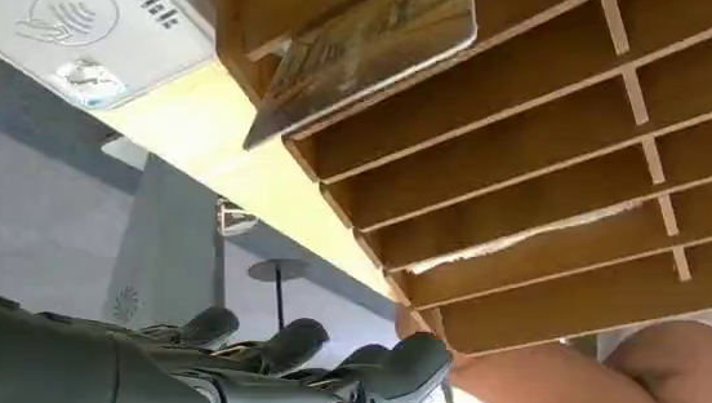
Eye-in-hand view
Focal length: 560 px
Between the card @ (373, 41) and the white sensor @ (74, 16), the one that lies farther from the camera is the white sensor.
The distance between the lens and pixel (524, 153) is 20 cm.
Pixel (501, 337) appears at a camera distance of 25 cm.
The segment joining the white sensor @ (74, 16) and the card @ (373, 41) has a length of 13 cm.
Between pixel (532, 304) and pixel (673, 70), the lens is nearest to pixel (673, 70).
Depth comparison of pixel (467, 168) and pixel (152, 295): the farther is pixel (152, 295).
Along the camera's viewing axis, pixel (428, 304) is 24 cm out.
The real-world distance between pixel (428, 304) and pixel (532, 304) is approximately 5 cm.
